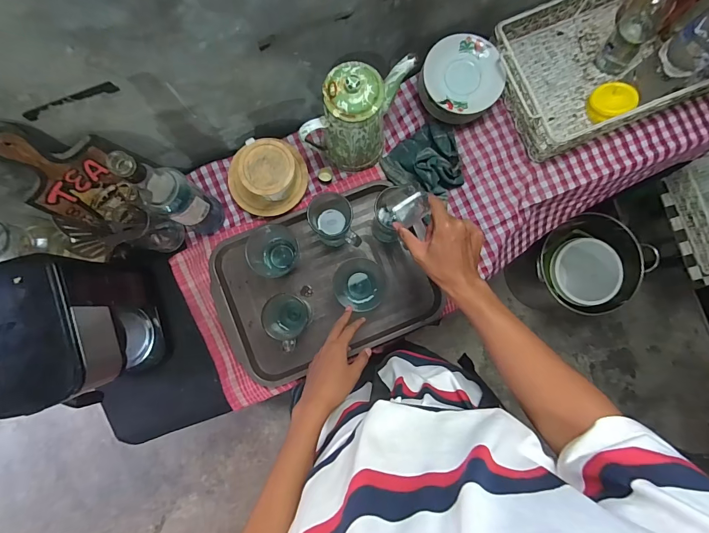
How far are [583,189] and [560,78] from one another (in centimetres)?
23.0

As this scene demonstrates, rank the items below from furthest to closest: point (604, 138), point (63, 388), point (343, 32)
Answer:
point (604, 138) → point (343, 32) → point (63, 388)

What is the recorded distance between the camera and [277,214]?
718 millimetres

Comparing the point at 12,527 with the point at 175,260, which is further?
the point at 12,527

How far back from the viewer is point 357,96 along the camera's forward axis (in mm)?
550

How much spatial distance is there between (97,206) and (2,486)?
1451 mm

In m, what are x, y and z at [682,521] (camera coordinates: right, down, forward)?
(0.223, 0.173, 0.244)

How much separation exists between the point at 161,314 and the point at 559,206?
85.1 cm

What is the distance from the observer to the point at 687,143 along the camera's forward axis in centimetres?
71.1

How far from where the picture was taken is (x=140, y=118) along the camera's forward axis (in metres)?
0.582

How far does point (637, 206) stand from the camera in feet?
4.605

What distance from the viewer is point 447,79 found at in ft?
2.190

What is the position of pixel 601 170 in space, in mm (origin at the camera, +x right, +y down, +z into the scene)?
(487, -189, 708)

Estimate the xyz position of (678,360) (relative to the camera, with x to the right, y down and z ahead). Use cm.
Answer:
(132.1, 38.1, 146.2)

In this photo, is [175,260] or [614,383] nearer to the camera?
[175,260]

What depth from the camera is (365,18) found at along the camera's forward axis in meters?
0.562

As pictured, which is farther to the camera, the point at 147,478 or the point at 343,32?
the point at 147,478

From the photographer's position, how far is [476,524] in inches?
9.03

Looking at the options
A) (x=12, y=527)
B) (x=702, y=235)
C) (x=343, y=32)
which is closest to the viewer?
(x=343, y=32)

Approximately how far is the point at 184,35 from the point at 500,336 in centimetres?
55.6

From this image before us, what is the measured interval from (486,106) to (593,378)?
1314 mm

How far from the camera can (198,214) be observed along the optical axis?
2.080 ft

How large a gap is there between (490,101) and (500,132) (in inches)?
3.26
